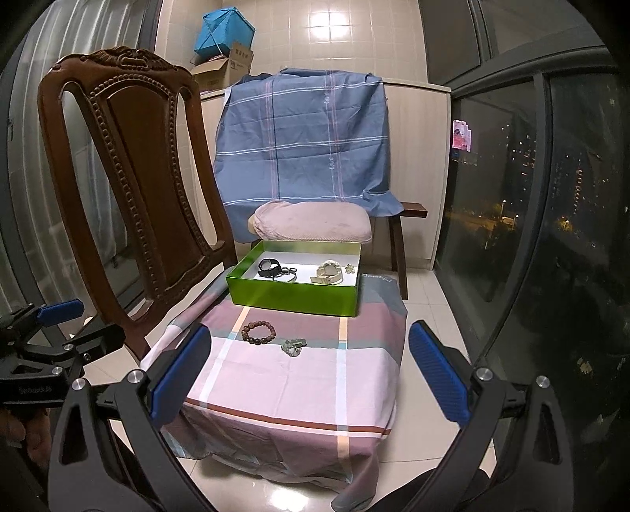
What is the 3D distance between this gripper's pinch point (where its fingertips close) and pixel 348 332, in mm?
320

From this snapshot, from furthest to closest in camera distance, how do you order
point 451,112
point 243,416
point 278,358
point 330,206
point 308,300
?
point 451,112 → point 330,206 → point 308,300 → point 278,358 → point 243,416

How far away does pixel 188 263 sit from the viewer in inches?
18.60

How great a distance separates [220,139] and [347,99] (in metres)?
0.714

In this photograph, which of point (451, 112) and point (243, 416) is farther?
point (451, 112)

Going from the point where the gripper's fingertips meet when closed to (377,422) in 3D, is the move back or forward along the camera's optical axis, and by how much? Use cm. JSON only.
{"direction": "forward", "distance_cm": 13.6}

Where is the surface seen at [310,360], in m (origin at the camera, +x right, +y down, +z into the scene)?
(-0.001, 0.172, 0.373)

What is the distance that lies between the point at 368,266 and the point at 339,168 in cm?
61.5

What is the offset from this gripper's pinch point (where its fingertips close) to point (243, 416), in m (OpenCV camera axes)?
(-0.098, 0.191, 0.149)

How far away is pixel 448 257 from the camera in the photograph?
1226mm

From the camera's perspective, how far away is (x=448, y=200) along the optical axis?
1.206 m

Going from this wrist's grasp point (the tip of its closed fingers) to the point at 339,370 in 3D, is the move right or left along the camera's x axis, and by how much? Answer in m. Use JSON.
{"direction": "right", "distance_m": 0.043}

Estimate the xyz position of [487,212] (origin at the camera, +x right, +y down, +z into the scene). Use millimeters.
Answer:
(738, -183, 811)

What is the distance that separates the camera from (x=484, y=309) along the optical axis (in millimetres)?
778

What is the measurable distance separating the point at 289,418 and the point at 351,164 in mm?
1165

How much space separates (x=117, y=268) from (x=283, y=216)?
137.9 cm

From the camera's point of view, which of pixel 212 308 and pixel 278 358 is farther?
pixel 212 308

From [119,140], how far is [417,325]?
19.10 inches

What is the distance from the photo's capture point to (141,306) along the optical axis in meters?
0.356

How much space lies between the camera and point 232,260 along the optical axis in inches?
24.81

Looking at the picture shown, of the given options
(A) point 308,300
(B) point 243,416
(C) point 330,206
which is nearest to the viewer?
(B) point 243,416

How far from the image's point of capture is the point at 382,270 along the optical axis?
4.673 feet

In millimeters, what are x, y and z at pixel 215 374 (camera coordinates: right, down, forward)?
(-159, 196, 343)

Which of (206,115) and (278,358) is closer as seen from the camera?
(278,358)

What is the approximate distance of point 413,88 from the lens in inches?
38.23

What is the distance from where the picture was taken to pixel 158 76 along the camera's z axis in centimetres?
33.7

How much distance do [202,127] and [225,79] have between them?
1.045 metres
